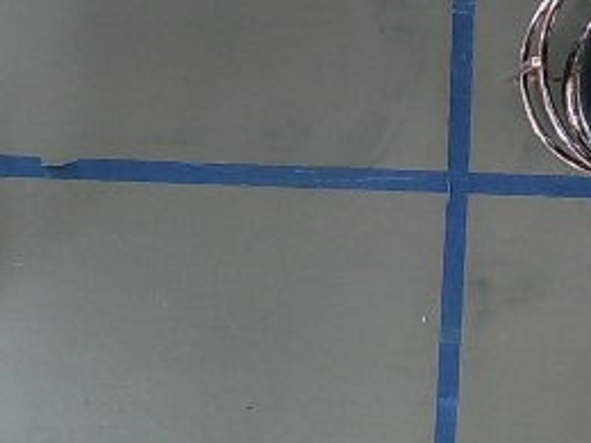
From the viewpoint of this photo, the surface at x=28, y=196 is 500 millimetres away.
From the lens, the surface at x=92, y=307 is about 502 millimetres away.
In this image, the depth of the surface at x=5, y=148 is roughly 499 millimetres.
